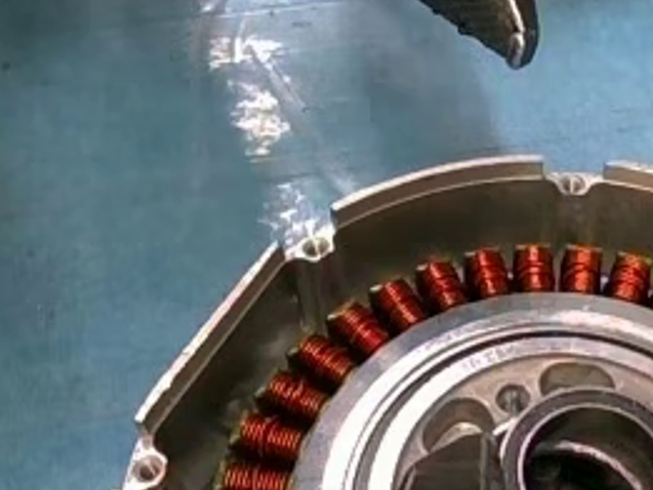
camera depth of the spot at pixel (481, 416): 113 mm
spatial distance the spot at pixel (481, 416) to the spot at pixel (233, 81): 113 mm
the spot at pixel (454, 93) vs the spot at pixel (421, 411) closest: The spot at pixel (421, 411)
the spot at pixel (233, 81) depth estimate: 207 mm
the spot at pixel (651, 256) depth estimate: 132 mm
